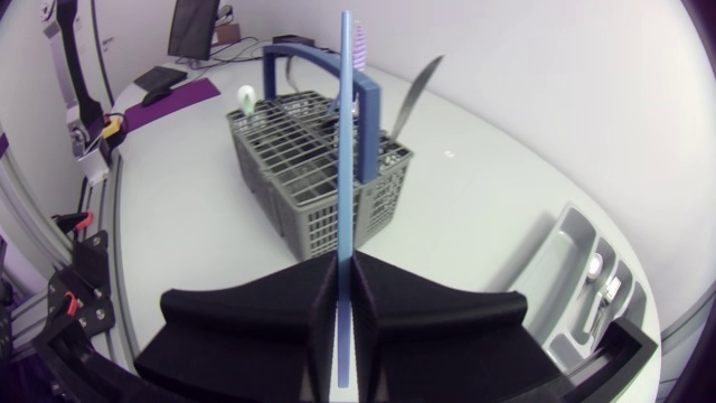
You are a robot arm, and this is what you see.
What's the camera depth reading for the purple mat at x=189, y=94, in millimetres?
654

